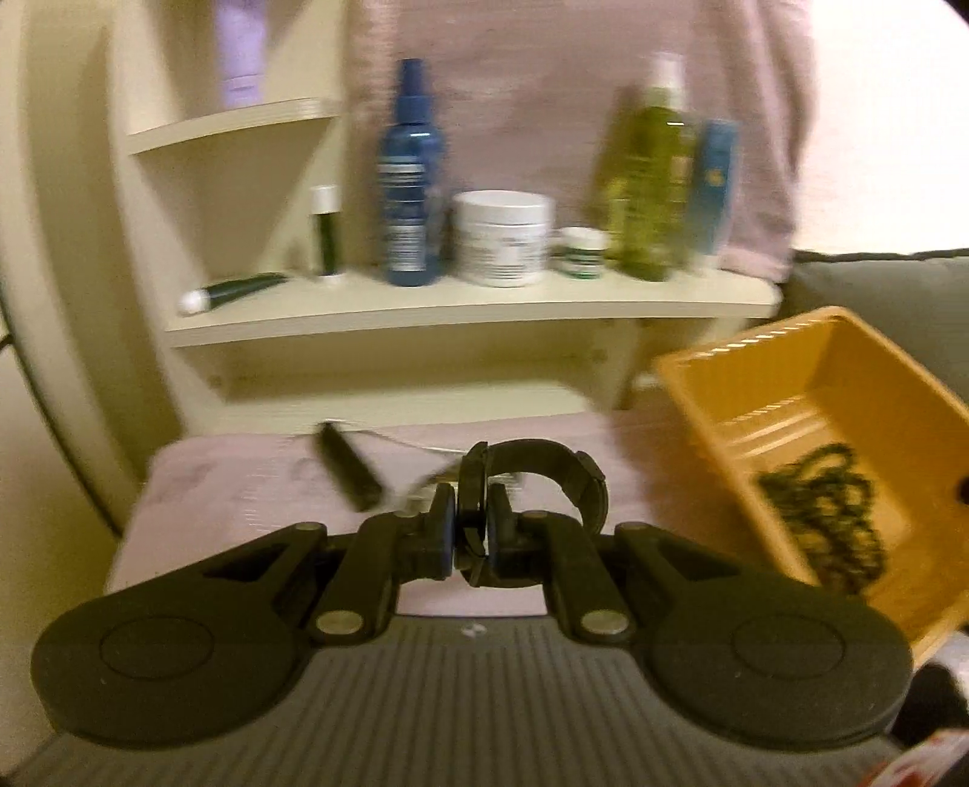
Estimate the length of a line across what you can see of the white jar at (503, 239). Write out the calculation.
True span ≈ 6.2 cm
Edge pixels: (454, 239), (548, 239)
Span in the image = 548 − 454 = 94 px
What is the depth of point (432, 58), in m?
0.24
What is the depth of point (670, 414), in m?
0.33
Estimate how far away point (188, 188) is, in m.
0.25
